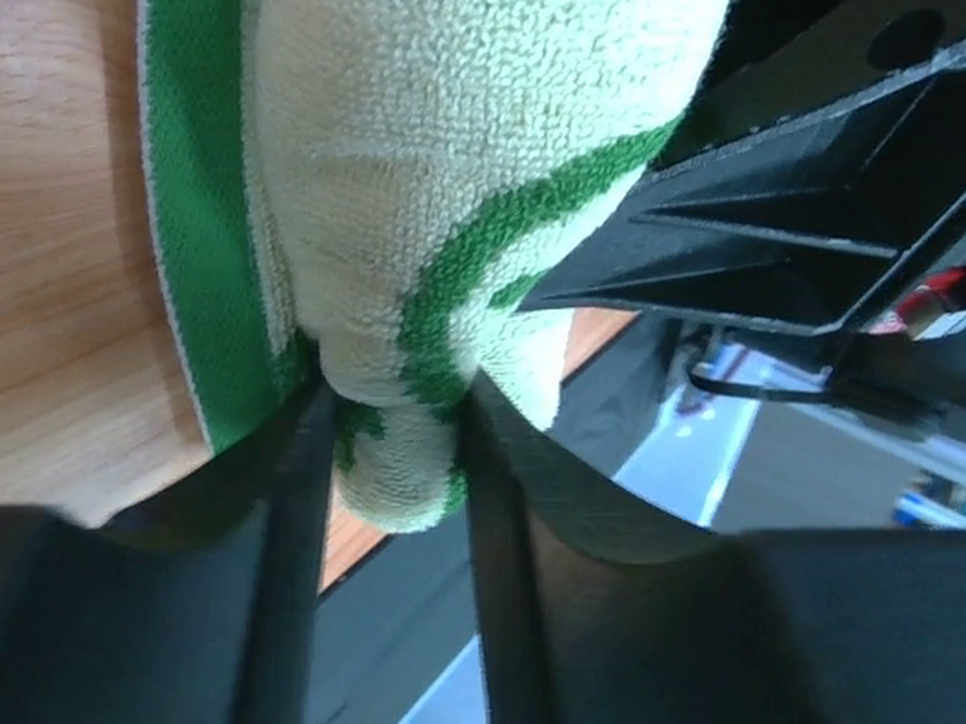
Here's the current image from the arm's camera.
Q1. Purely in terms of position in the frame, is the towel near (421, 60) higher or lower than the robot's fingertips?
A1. higher

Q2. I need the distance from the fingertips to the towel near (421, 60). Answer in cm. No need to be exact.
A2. 8 cm

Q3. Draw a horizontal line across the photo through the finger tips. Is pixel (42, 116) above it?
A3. yes

